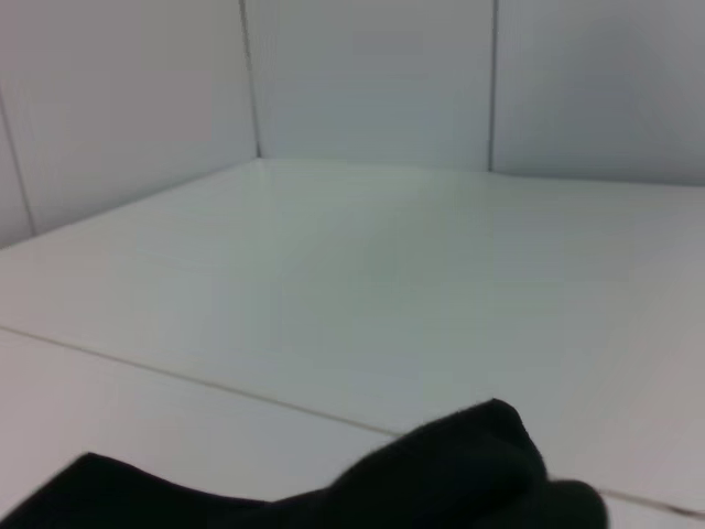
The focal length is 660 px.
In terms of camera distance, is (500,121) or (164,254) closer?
(164,254)

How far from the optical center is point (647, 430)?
0.373 m

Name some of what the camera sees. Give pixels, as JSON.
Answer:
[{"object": "shirt", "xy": [441, 475]}]

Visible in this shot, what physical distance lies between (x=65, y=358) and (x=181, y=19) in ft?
1.997

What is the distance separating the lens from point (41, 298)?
0.620 m

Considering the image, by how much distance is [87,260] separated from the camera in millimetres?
708

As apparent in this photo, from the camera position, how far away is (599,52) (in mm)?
809

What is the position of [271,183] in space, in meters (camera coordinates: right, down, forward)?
(-0.128, -0.121, 0.975)

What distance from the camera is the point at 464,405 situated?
0.406 metres

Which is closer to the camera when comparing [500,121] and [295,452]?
[295,452]

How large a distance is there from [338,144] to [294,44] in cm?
16.2

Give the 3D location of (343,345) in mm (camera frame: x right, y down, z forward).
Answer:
(-12, 58, 490)

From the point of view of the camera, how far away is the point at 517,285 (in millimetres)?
569

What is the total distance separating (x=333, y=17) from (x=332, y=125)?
15.6 cm

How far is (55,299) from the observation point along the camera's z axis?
614mm

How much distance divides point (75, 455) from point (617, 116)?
714 millimetres

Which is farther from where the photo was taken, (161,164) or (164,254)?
(161,164)

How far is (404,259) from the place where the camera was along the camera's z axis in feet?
2.123
